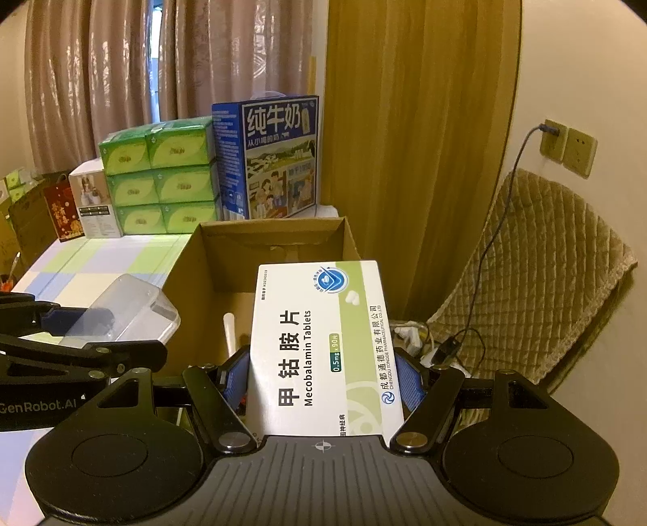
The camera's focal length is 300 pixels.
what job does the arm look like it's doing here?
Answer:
It seems to be holding a white and green medicine box in its gripper over an open cardboard box, either packing it or taking it out.
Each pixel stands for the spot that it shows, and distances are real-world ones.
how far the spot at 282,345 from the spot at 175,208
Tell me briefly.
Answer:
I'd say 21.7 inches.
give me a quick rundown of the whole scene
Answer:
A gripper is at a table with a pastel checked cover, with a white and green box between its jaws and an open cardboard box just behind. Green packs are stacked at the back beside a blue carton, near pinkish curtains. On the right there's a quilted beige cover and a cable plugged into a wall outlet.
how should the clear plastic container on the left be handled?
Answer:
Grip it lightly by its sides, since it looks like thin plastic that could flex or crack.
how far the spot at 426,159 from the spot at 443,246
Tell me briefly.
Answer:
Just about 10.7 inches.
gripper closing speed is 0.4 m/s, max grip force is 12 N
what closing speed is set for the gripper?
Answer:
The closing speed is set to 0.4 m/s.
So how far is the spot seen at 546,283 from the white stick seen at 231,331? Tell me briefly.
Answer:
About 22.3 inches, straight-line.
